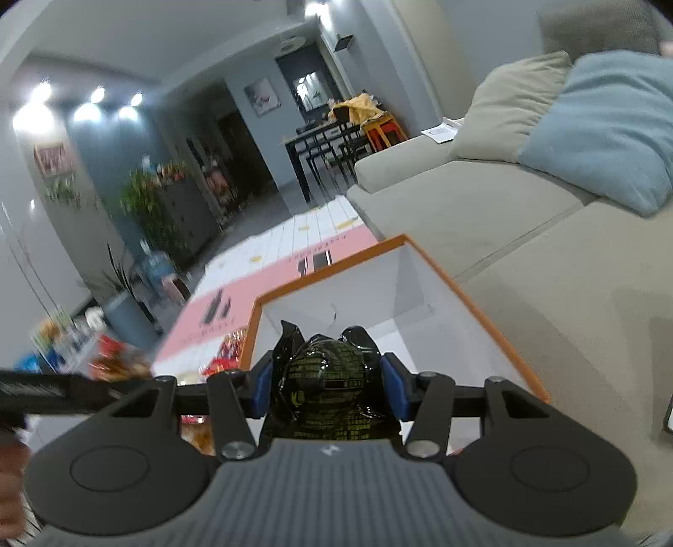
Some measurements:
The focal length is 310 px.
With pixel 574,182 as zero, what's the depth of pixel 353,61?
8.5 feet
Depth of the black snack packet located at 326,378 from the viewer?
0.4 feet
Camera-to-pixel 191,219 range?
11.4 feet
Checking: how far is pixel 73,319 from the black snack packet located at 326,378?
7.8 feet
